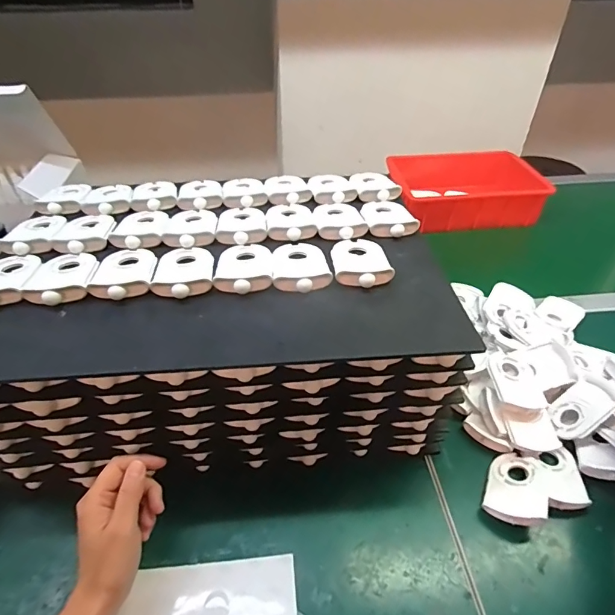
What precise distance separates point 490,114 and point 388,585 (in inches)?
53.17

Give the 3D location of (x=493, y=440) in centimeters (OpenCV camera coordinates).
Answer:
(21.8, 15.6, 50.1)

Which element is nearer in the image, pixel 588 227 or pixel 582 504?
pixel 582 504

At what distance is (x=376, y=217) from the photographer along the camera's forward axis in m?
0.531

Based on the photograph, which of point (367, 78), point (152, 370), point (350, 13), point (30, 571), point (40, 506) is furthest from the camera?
point (367, 78)

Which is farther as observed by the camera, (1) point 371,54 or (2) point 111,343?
(1) point 371,54

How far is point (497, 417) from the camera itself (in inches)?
19.86

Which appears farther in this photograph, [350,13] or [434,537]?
[350,13]

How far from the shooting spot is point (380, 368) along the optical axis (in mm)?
381

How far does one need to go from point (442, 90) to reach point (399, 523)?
49.61 inches

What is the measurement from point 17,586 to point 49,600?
0.034m

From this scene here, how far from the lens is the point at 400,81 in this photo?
127.2cm

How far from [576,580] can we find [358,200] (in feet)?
1.562

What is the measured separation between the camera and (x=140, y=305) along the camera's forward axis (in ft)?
1.345

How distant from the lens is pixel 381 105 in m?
1.319

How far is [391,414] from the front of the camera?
1.453ft

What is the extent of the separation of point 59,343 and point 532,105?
1444 millimetres

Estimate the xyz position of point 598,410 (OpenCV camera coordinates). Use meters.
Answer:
(0.334, 0.118, 0.492)

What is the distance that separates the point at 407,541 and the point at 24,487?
40.1cm

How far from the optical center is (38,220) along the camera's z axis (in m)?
0.523

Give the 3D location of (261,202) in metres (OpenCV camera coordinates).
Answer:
(-0.061, -0.139, 0.561)

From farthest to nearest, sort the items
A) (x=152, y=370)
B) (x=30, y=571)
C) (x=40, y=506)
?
(x=40, y=506), (x=30, y=571), (x=152, y=370)

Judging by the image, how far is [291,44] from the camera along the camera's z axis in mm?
1110
